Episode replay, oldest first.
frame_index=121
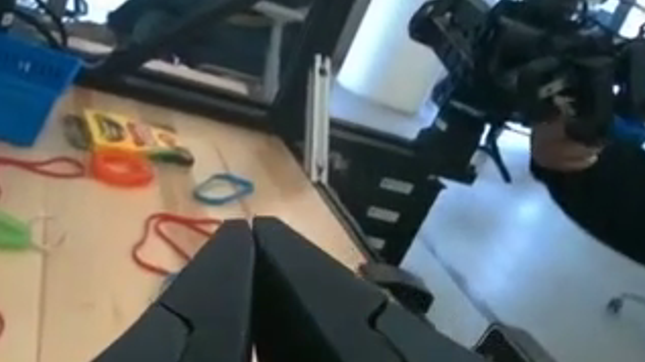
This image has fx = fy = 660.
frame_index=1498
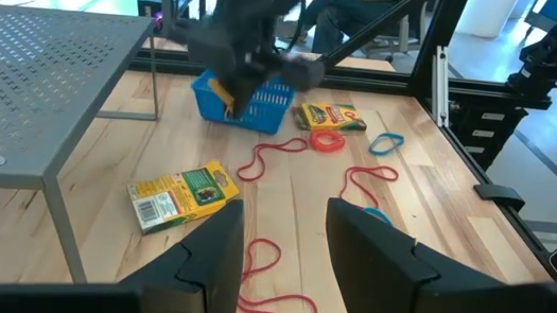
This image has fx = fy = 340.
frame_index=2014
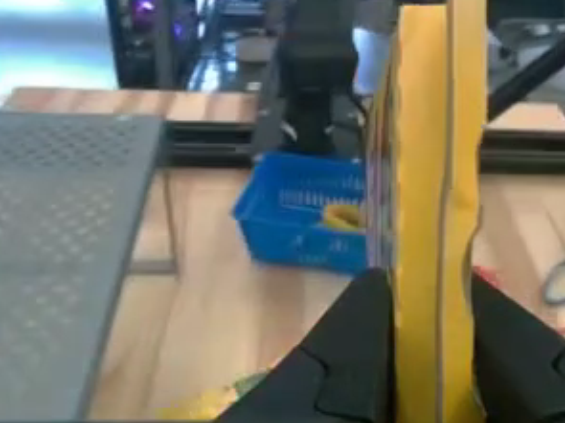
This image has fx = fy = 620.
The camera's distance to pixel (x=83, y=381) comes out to 11 in.
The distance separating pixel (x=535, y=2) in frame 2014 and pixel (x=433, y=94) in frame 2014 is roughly 89 in.
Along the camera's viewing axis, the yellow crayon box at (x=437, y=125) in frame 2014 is 3 in out.
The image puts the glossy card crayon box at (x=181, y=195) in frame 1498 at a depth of 15 in.
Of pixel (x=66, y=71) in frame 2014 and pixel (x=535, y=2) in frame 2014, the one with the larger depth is pixel (x=66, y=71) in frame 2014.
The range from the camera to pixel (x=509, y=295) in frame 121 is 116 in.
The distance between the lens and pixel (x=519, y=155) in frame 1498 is 89 in.
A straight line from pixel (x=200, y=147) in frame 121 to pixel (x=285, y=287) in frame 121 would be 24 in long.
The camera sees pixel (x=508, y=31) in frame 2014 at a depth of 83 in.
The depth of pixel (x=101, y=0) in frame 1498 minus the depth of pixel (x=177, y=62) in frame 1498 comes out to 109 in.
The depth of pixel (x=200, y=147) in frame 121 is 26 in.
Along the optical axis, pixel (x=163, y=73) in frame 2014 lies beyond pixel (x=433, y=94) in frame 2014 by 79 in.
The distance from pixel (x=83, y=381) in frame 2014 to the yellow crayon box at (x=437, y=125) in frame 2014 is 10 in.
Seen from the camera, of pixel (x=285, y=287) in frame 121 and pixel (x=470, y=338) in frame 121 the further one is pixel (x=470, y=338) in frame 121.
